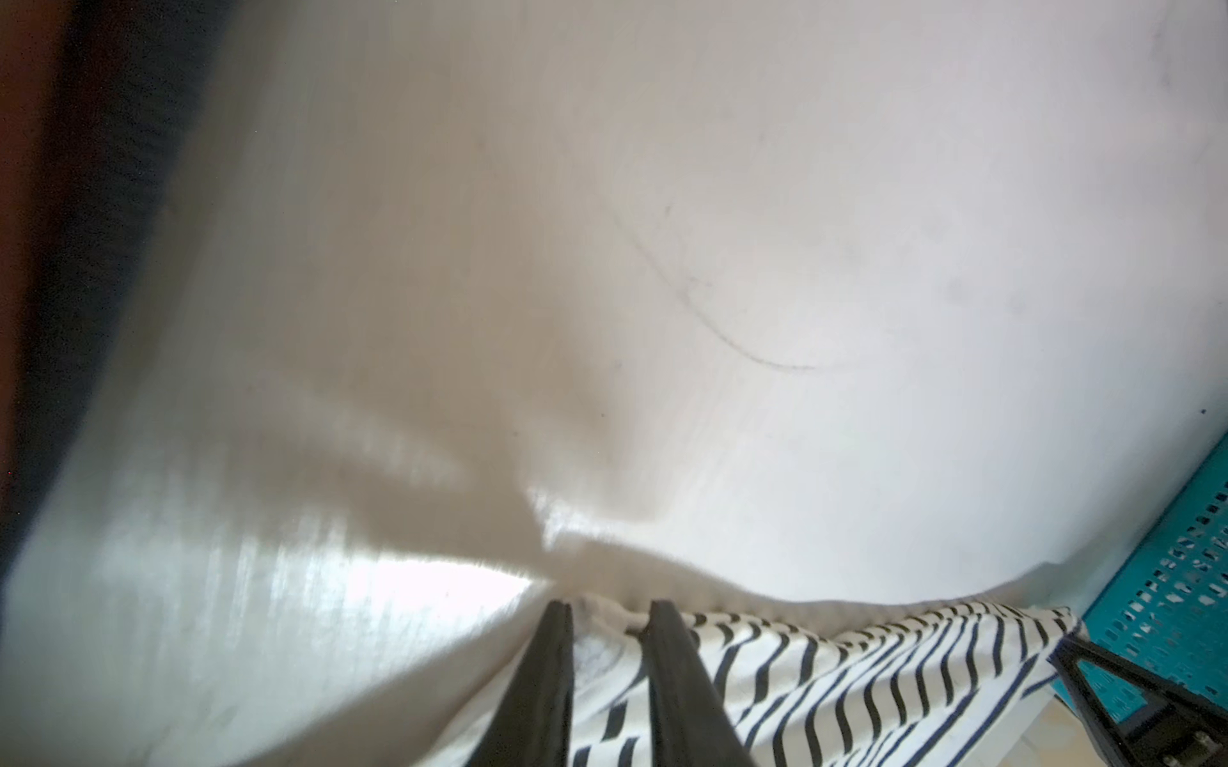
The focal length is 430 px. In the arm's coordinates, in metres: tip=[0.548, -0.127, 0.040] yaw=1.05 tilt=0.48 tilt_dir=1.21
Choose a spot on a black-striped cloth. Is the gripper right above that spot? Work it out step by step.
Black-striped cloth: pixel (893, 693)
Spot straight below the gripper: (585, 574)
Offset right in the picture ≈ 0.165 m
Offset up in the picture ≈ -0.143 m
Picture right, in the arm's axes = (cos(yaw), sin(yaw)) = (cos(1.05), sin(1.05)) = (0.498, 0.867)
Picture up, in the arm's axes = (-sin(yaw), cos(yaw)) = (-0.867, 0.498)
Move = offset right × picture right + offset up × picture up = 0.165 × (0.498, 0.867) + (-0.143) × (-0.867, 0.498) = (0.206, 0.072) m
Target = tip + move = (0.548, -0.127) + (0.206, 0.072) = (0.754, -0.055) m
Length of the move = √(0.206² + 0.072²) = 0.218 m
Lined up (within 0.02 m)? 0.218 ≥ 0.02, so no
